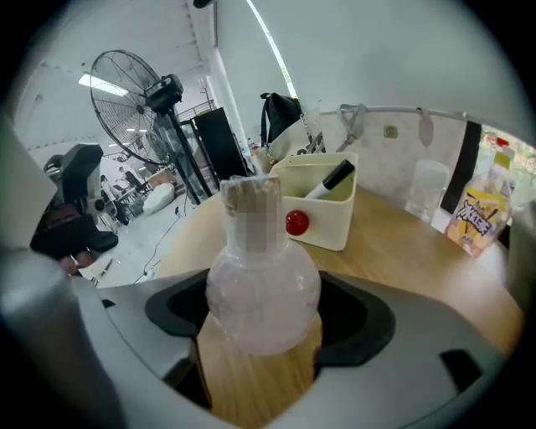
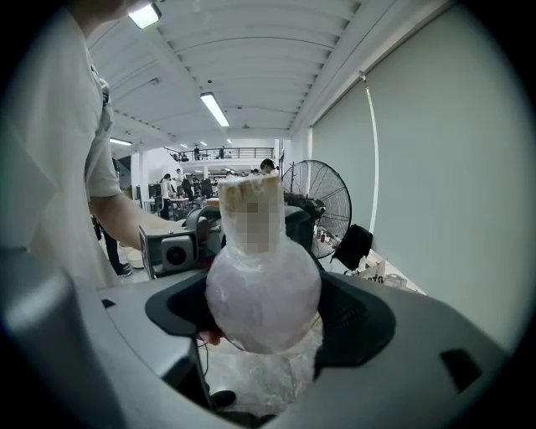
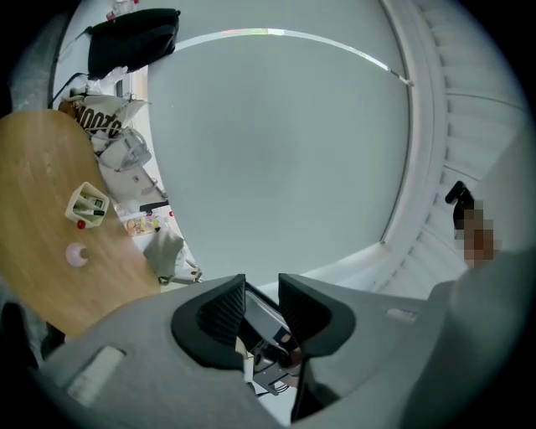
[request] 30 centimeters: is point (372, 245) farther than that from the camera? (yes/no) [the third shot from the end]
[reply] no
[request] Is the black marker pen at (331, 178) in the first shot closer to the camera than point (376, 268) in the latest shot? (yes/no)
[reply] yes
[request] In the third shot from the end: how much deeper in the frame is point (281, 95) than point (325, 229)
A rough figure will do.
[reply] 59 centimeters
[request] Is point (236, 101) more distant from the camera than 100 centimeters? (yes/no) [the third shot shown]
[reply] no
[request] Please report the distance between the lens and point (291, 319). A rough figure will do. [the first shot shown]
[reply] 7 centimeters
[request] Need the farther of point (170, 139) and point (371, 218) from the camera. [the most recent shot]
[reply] point (371, 218)
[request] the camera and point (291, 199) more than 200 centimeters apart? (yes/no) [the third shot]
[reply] no
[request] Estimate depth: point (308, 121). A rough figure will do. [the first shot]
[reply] 44 centimeters
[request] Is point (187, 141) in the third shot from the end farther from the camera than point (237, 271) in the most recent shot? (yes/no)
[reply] no
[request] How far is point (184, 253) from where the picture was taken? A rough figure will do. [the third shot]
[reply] 73 centimeters
